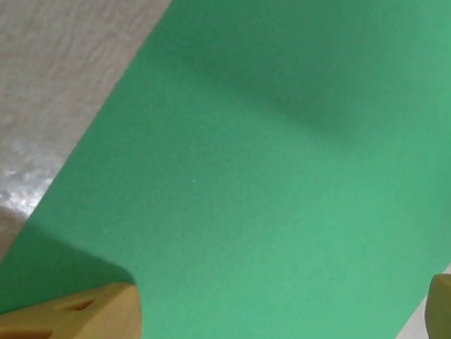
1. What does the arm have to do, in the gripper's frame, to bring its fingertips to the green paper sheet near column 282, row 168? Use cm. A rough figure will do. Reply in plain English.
0 centimetres to the right, 2 centimetres up and 2 centimetres forward, relative to the hand.
